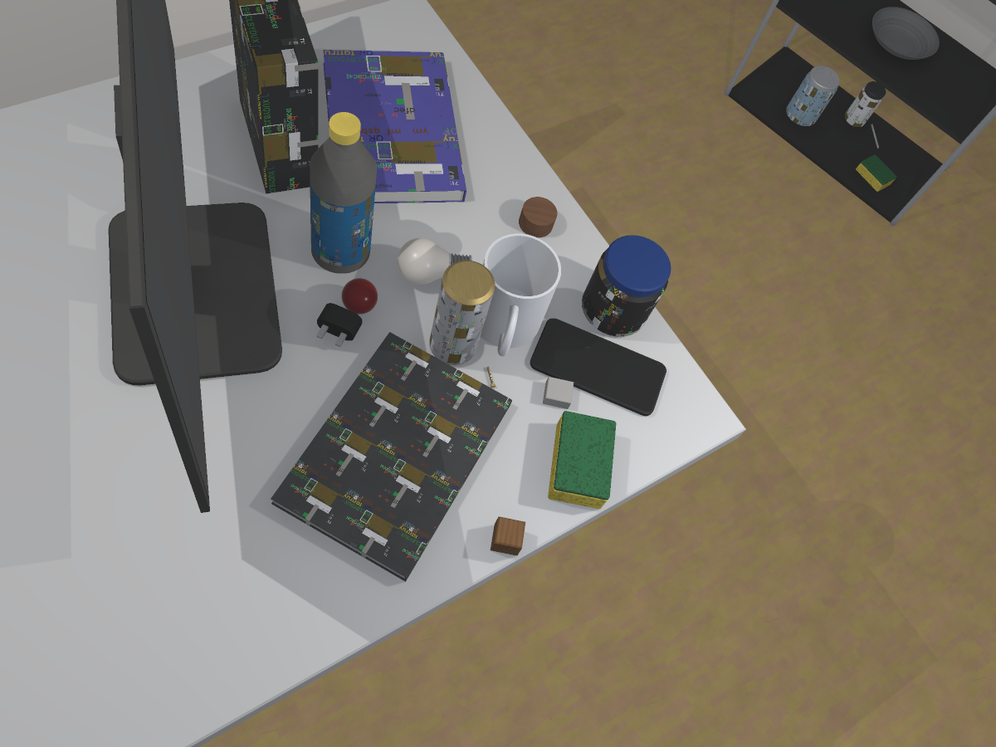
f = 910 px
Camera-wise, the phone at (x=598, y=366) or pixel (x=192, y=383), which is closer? Pixel (x=192, y=383), I think.
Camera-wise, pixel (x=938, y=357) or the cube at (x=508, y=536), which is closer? The cube at (x=508, y=536), I think.
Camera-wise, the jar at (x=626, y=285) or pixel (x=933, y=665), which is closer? The jar at (x=626, y=285), I think.
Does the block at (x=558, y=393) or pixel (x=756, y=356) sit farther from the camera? Pixel (x=756, y=356) sits farther back.
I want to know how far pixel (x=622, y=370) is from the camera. Pixel (x=622, y=370) sits about 103.6 cm away.
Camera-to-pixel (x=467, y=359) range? 100.8 cm or so.
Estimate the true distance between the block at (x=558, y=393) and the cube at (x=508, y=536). About 17.9 cm apart.
